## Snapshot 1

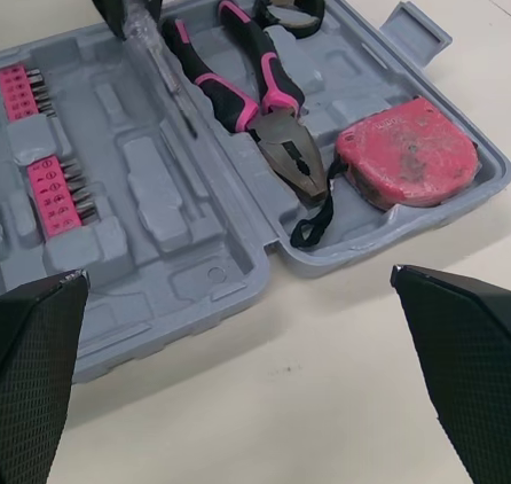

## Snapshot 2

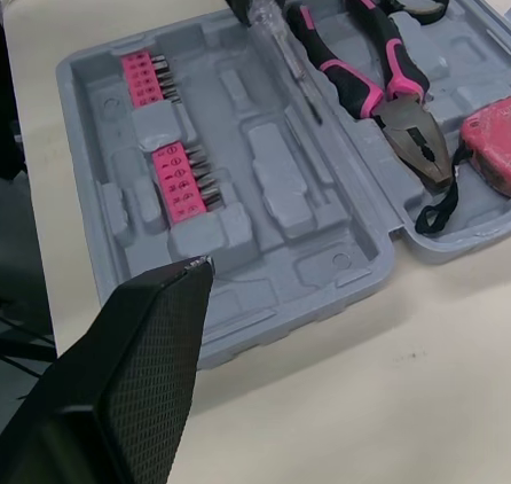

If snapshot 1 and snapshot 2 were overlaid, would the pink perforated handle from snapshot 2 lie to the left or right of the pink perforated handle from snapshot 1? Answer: right
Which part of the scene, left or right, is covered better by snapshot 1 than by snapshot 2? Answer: right
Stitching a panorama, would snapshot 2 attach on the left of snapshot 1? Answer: yes
